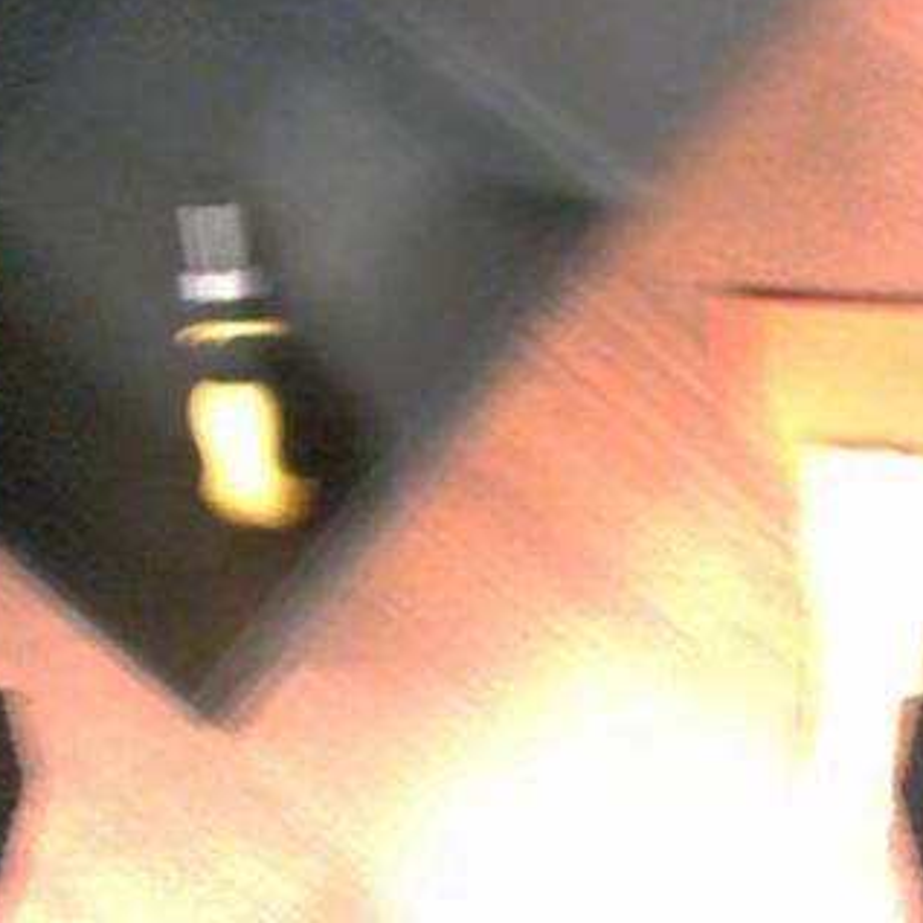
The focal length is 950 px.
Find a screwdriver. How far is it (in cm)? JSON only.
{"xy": [230, 338], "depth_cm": 33.4}
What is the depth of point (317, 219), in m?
0.336
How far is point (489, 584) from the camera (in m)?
0.333
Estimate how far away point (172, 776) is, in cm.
32.9
